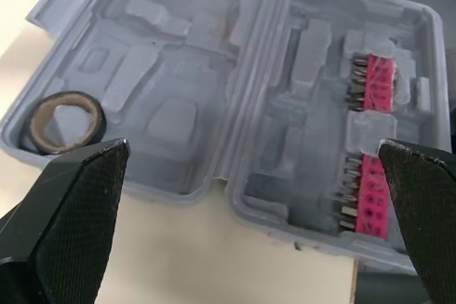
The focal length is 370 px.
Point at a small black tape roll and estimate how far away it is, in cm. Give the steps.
Pixel: (37, 119)
Edges: (26, 133), (101, 110)
Size in the image = √((101 − 26)² + (133 − 110)²) = 78 px
Real size ≈ 4.3 cm
Distance = focal length × real size / size in the image = 370 × 4.3 / 78 = 20.4 cm
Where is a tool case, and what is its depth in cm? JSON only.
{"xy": [215, 63], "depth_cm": 24.9}
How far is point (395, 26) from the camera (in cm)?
27.5
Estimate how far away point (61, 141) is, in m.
0.207
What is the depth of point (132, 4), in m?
0.263
